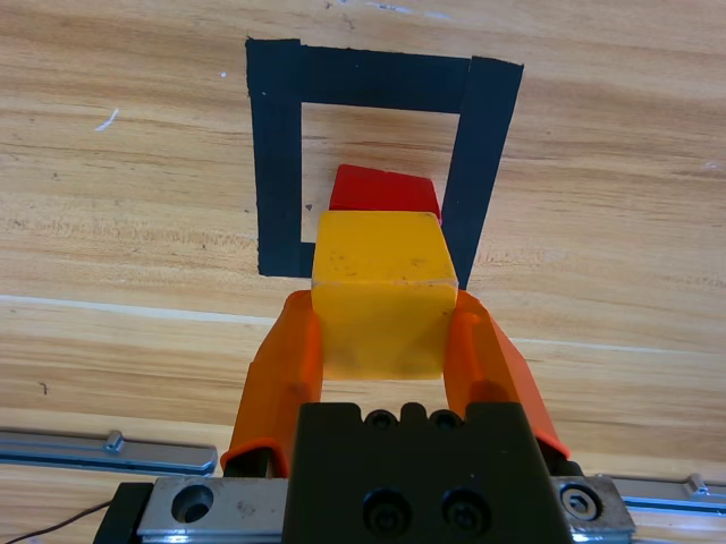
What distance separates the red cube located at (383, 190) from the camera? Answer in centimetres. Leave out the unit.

17.6

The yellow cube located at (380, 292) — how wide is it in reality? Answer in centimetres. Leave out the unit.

4.1

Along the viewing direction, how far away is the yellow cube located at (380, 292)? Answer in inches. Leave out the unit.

4.9

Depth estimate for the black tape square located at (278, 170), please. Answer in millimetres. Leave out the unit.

189

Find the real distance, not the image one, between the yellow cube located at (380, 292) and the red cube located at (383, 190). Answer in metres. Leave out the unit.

0.064

